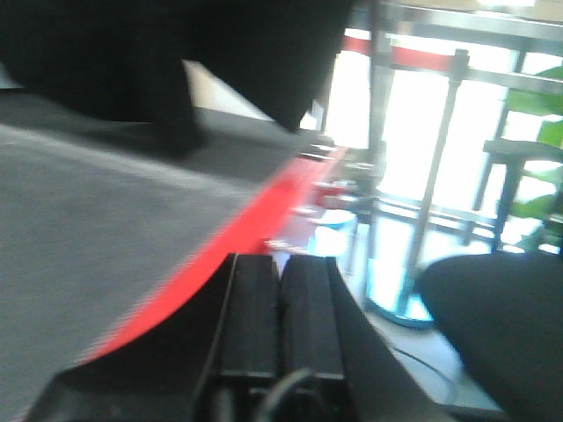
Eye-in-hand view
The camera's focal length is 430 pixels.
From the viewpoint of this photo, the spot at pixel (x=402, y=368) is 8 centimeters away.
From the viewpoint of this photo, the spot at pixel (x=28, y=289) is 30 centimeters away.
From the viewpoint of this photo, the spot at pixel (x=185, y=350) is 8 centimeters away.
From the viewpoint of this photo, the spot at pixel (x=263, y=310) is 9 centimeters away.
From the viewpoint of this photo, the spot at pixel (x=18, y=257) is 33 centimeters away.
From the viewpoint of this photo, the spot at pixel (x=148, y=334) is 8 centimeters away.
